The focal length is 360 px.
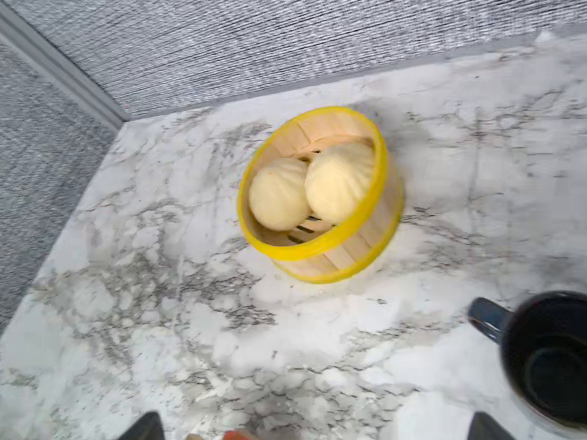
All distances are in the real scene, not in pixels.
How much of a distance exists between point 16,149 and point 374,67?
0.679 metres

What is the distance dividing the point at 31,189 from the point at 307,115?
633 mm

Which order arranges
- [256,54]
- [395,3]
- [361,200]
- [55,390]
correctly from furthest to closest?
[256,54] → [55,390] → [395,3] → [361,200]

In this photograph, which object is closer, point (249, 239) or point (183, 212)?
point (249, 239)

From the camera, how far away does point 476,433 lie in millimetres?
87

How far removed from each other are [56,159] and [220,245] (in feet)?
1.703

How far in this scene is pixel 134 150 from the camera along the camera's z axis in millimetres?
714

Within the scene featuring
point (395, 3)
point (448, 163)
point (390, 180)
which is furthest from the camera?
point (395, 3)

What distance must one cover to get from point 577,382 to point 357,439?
15.7 centimetres

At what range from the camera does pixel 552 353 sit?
0.223 meters

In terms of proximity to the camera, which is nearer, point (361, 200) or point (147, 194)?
point (361, 200)

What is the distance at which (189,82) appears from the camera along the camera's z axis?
2.252 ft

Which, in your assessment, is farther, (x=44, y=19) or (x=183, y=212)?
(x=44, y=19)

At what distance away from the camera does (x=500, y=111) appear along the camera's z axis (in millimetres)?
342

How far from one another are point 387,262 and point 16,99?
0.765 meters

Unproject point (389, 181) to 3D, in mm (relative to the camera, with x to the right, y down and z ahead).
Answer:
(88, -32, 317)

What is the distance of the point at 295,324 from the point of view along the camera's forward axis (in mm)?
351

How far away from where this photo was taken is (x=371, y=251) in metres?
0.329

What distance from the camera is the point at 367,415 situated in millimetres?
278

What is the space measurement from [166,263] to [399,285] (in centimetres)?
32.9

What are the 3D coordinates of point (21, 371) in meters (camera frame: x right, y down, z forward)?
(-0.404, 0.214, 0.558)

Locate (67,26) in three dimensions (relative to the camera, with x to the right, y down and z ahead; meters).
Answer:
(-0.399, -0.322, 0.676)

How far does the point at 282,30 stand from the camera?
1.708 ft
